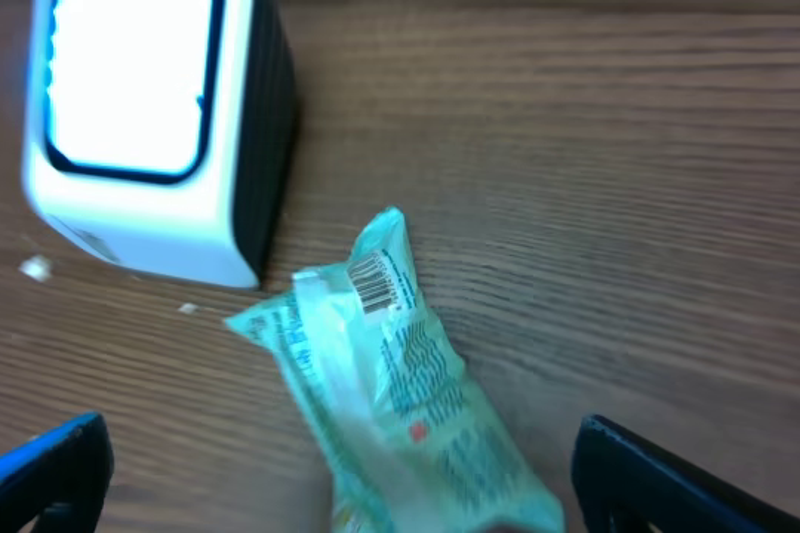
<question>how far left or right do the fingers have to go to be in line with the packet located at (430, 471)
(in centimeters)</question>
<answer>Approximately 2.9 centimeters to the right.</answer>
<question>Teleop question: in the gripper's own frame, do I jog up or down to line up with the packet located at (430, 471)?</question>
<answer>Move the gripper down.</answer>
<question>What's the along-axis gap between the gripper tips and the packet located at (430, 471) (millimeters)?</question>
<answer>The packet located at (430, 471): 42 millimeters.</answer>
